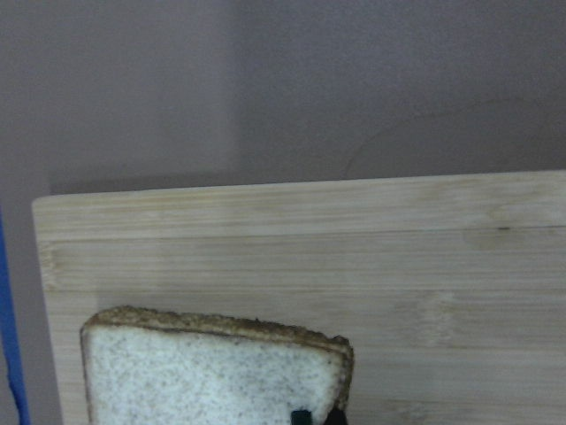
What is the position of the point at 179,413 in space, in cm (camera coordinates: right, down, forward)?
(-4.0, 7.6, 15.5)

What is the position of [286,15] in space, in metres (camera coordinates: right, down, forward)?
(0.001, -0.080, 0.168)

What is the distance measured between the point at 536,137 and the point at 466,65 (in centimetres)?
3.9

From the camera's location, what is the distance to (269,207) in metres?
0.160

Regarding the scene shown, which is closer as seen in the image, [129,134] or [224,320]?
[224,320]

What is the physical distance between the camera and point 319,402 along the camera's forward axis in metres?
0.147

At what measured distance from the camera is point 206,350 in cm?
15.2

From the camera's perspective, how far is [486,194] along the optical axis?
146 mm

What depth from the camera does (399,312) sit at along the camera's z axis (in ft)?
0.512

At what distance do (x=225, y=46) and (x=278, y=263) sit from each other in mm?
94

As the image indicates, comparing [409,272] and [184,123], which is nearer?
[409,272]

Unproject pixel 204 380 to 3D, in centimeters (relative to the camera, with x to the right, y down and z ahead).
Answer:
(-3.0, 6.3, 15.2)

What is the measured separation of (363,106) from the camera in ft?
0.547

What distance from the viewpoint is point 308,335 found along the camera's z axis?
15.5cm

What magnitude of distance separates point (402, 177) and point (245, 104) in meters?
0.073

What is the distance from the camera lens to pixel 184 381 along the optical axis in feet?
0.504

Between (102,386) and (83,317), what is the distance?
0.117 feet

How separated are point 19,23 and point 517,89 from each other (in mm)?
219

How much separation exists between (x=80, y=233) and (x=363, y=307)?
0.404 ft

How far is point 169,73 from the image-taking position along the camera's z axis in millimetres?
179
